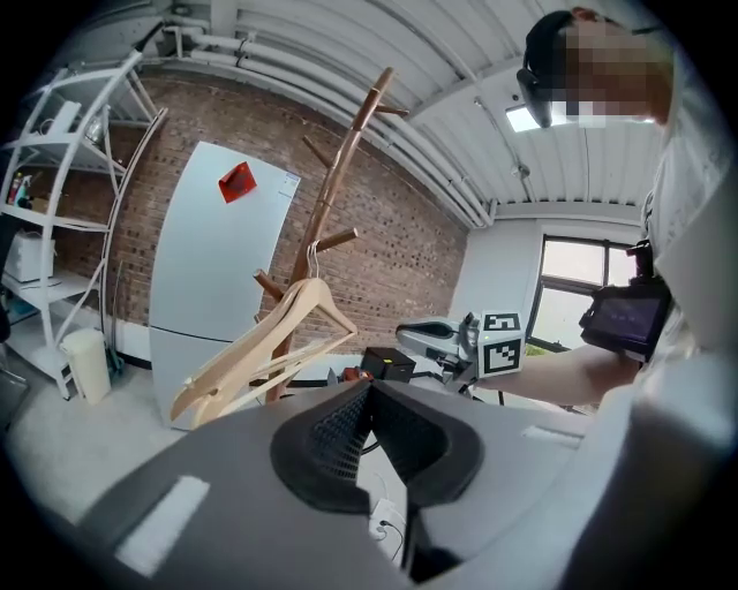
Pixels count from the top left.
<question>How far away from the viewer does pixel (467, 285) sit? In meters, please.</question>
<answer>2.50</answer>
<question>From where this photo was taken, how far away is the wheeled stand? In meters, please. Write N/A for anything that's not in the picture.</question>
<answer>N/A</answer>
